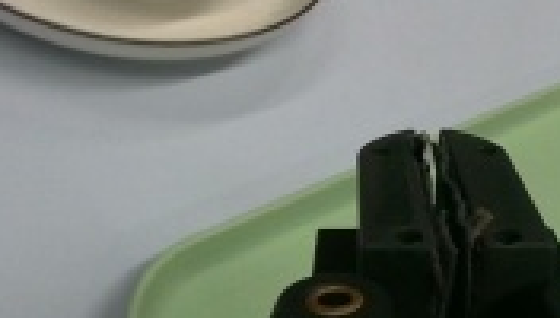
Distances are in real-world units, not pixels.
The point at <62, 243> and the point at <332, 306> are 6.6in apart.
The range from the camera to the point at <112, 230> is 9.2in.
The estimated depth of the point at <62, 243> from the camera is 8.9in.
The depth of the point at <332, 306> is 3.0in.
Along the camera's viewing axis, the point at <233, 173> is 10.3in out.
For the point at <478, 58> versus the point at <81, 151>, closer to the camera is the point at <81, 151>.
